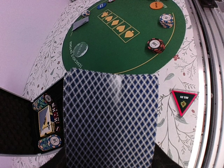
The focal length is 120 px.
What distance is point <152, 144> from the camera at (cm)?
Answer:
6.4
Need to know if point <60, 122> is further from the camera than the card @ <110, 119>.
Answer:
yep
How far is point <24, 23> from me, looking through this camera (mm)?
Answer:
453
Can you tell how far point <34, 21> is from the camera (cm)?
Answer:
50.5
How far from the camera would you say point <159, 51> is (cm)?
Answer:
27.6
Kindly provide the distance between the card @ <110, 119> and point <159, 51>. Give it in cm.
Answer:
26.2
